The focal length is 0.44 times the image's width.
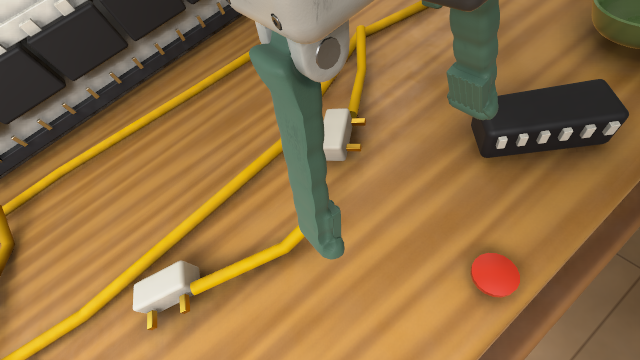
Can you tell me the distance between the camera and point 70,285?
0.424 m

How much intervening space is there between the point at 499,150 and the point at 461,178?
0.167 feet

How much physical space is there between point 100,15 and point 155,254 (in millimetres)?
481

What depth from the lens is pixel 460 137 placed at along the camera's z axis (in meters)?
0.380

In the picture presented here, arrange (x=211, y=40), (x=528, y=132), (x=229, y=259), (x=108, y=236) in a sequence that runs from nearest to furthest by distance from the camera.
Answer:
(x=528, y=132), (x=229, y=259), (x=108, y=236), (x=211, y=40)

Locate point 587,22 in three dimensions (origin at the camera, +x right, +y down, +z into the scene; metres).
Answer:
(0.391, -0.230, 0.426)

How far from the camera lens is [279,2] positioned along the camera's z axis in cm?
6.5

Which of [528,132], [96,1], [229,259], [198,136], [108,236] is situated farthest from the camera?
[96,1]

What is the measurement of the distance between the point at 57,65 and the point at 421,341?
2.478 feet

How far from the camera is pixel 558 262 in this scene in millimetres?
284

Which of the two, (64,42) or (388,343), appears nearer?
(388,343)

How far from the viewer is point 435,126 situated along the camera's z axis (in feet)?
1.312

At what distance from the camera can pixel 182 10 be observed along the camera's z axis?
0.626 meters

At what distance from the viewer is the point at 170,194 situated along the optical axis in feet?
1.538

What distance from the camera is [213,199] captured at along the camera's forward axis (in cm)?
41.6

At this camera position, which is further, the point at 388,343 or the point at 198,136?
the point at 198,136

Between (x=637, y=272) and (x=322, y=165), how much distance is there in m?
1.174

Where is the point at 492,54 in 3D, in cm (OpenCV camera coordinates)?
(9.4, -6.8, 15.8)

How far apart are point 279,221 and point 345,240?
3.71 inches

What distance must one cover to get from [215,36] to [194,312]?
2.128ft

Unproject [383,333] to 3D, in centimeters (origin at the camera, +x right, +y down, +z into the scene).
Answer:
(6.2, 15.0, 28.5)

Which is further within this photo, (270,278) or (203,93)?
(203,93)

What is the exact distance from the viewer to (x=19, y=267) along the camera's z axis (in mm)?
473
